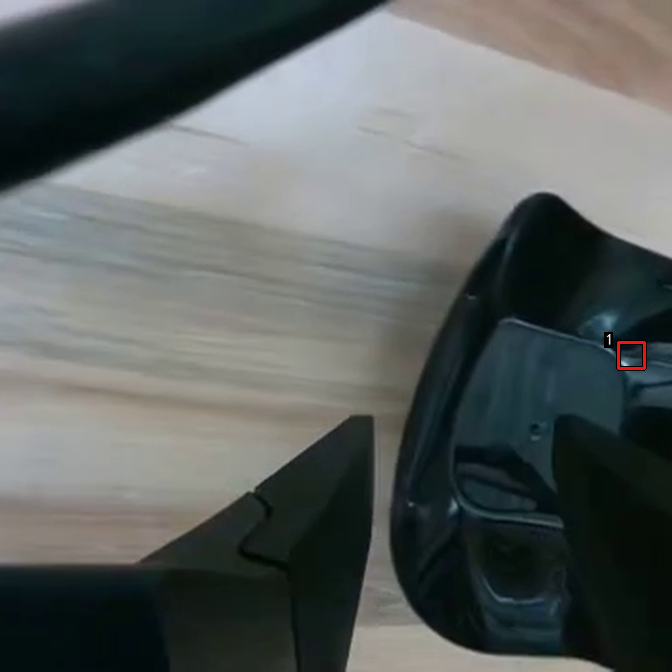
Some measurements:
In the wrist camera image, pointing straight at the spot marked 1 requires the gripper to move up.
